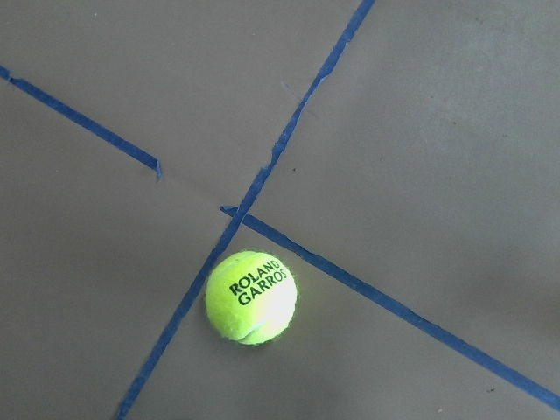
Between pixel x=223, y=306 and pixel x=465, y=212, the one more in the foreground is pixel x=223, y=306.
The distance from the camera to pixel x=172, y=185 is 0.362 metres.
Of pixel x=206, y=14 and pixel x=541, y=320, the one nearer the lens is pixel x=541, y=320.
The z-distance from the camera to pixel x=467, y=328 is 0.320 metres.
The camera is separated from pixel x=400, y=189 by 0.336 metres.
